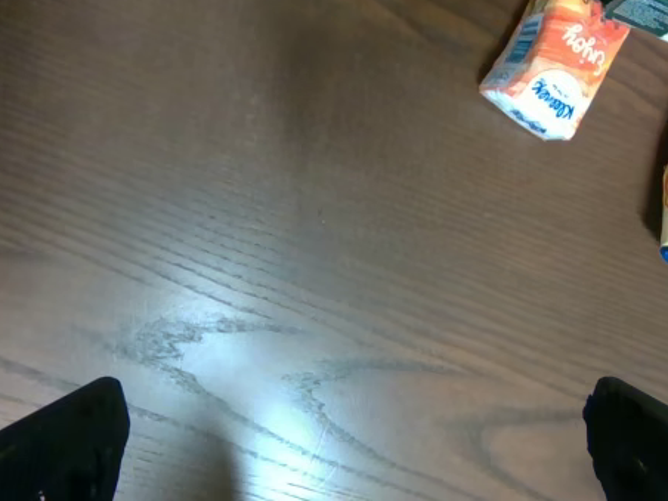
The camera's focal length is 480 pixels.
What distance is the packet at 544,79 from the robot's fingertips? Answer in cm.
21.2 centimeters
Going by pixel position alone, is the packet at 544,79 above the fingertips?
yes
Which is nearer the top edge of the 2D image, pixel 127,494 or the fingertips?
the fingertips
